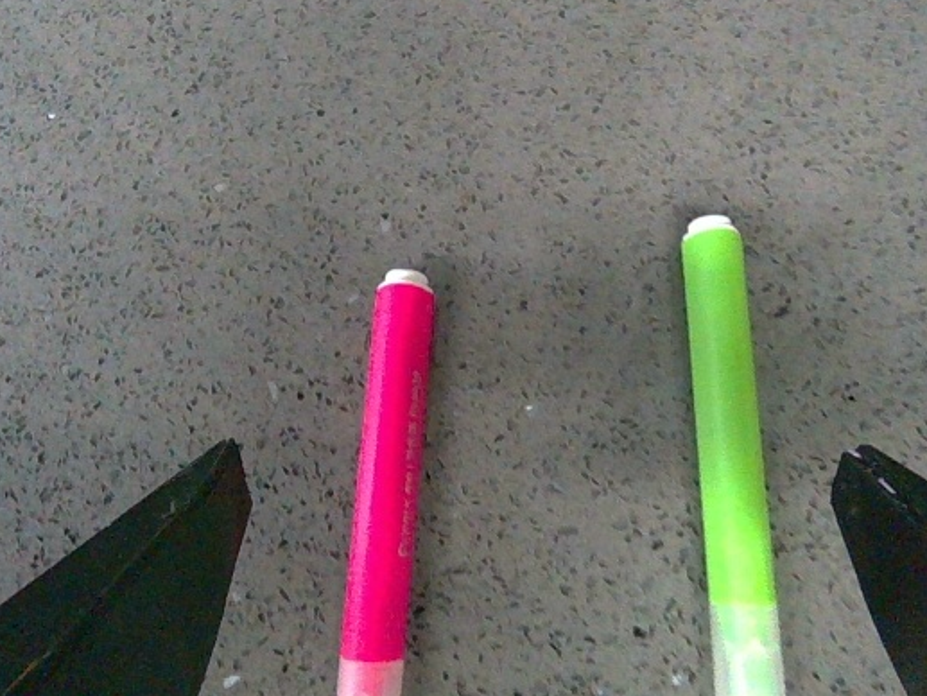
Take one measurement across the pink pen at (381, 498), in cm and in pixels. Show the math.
True size ≈ 1.4 cm
Edge pixels: (355, 496), (416, 502)
Size in the image = √((416 − 355)² + (502 − 496)²) = 61 px
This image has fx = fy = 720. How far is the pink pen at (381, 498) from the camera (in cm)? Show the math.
Depth = focal length × true size ÷ size in the image = 720 × 1.4 ÷ 61 = 16.5 cm
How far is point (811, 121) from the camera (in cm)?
20.3
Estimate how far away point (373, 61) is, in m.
0.225
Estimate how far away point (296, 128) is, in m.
0.220
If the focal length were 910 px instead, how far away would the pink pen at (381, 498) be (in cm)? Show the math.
Depth = focal length × true size ÷ size in the image = 910 × 1.4 ÷ 61 = 20.9 cm
